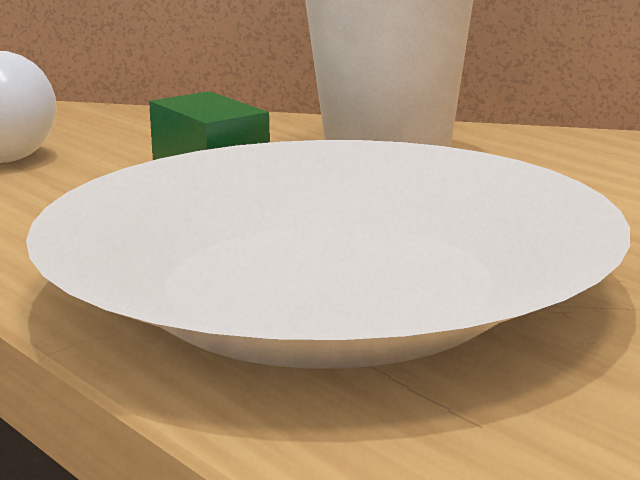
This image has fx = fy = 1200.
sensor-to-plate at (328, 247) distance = 14.3in.
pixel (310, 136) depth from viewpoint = 19.7in.
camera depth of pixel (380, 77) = 16.6in.
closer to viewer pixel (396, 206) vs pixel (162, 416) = Pixel (162, 416).
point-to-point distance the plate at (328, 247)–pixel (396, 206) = 1.3in.
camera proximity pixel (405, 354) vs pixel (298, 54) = Pixel (405, 354).
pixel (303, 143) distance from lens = 15.9in.
